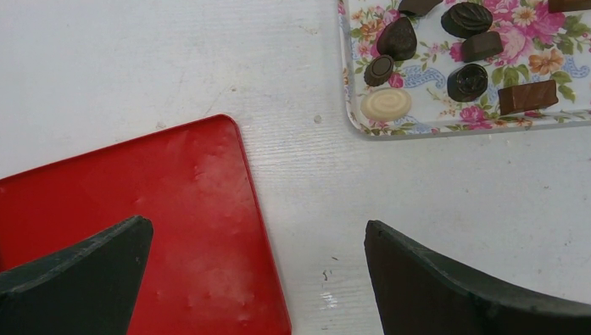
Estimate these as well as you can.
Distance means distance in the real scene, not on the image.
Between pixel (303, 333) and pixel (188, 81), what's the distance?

Roughly 238 millimetres.

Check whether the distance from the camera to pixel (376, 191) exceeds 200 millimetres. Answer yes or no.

yes

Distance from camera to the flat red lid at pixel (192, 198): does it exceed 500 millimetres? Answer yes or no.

no

